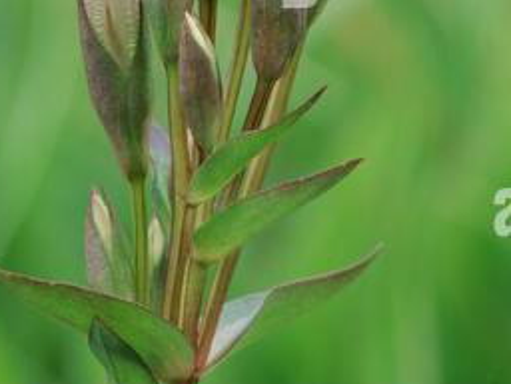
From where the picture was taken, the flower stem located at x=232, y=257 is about 30.5 cm away.
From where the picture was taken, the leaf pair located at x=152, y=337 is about 30.0 cm away.
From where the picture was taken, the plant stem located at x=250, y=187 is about 30.7 cm away.
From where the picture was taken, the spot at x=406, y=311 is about 38.3 cm away.
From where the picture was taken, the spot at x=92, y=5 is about 30.3 cm away.
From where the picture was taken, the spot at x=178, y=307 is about 30.5 cm away.
